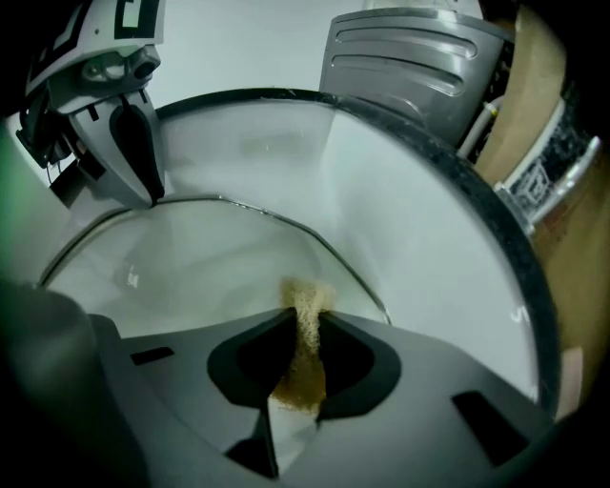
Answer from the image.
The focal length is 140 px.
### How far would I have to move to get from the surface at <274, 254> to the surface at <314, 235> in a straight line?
Approximately 5.4 centimeters.

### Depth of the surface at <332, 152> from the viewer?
Approximately 17.5 centimeters.

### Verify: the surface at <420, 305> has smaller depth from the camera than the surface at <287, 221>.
Yes.

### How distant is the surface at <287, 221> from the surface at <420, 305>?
Approximately 16.4 centimeters.

